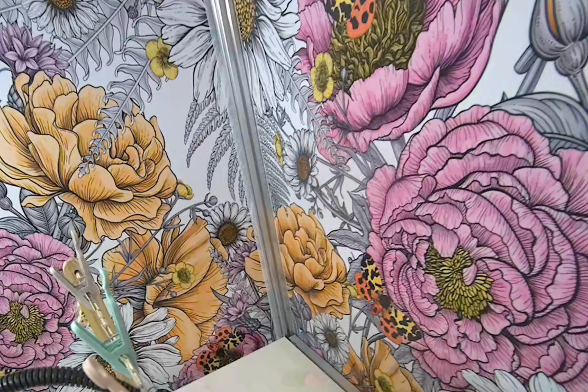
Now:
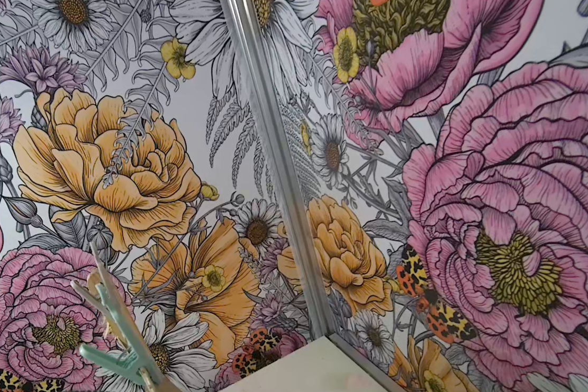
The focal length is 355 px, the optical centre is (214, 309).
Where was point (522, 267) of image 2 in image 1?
[462, 277]
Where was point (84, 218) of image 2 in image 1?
[57, 205]
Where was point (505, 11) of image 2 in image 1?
[459, 60]
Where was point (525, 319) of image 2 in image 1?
[462, 323]
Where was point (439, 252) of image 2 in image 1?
[394, 261]
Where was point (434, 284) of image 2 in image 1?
[388, 290]
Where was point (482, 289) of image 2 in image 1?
[429, 296]
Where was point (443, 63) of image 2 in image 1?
[406, 96]
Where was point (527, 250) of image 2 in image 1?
[467, 263]
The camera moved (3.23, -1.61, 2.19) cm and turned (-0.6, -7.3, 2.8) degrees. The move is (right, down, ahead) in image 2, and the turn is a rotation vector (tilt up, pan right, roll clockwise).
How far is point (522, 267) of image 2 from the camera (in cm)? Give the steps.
Same point in image 1: (462, 277)
Lens distortion: small
Corrected for the turn = (462, 277) rotated by (0.6, 7.3, -2.8) degrees = (534, 255)
Parallax in x = 534 − 522 = 12 px
Pixels from centre = 534 − 214 = 320 px
Depth = (focal length × move right − pixels from centre × move ahead) ÷ parallax = (355 × 3.23 − 320 × 2.19) ÷ 12 = (1146.65 − 700.8) ÷ 12 = 445.85 ÷ 12 = 37.2 cm
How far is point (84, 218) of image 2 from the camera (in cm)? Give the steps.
Same point in image 1: (57, 205)
Lens distortion: small, but non-square pixels can throw off triangulation
Estimated depth ≈ 72.4 cm
